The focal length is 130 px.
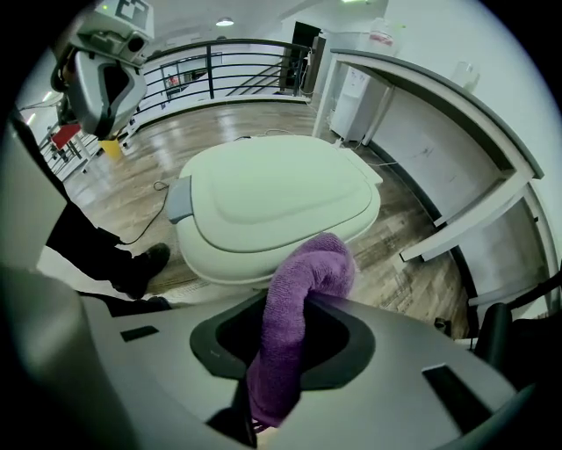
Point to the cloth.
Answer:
[299,304]

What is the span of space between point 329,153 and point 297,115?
1793 mm

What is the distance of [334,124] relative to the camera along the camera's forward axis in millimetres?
1196

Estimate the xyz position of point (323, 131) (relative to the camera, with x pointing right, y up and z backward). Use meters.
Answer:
(0.434, 1.032, -1.232)

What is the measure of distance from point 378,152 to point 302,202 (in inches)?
63.14

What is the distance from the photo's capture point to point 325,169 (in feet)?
0.56

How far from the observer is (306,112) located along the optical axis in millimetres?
1581

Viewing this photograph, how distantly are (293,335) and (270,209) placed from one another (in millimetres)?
103

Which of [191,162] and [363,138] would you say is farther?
[363,138]

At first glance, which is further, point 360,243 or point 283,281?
point 360,243

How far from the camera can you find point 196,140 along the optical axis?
35.70 inches

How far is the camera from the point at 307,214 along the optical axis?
12.9 cm

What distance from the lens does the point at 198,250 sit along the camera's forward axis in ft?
0.34

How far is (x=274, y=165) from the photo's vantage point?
0.16m

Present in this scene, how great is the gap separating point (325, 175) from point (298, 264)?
12.5 cm

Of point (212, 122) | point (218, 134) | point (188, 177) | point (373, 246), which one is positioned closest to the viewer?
point (188, 177)

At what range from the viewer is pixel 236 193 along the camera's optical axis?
12.8cm

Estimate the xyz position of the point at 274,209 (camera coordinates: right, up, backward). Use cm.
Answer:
(-0.9, 1.6, -12.5)

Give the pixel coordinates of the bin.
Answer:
(271, 198)
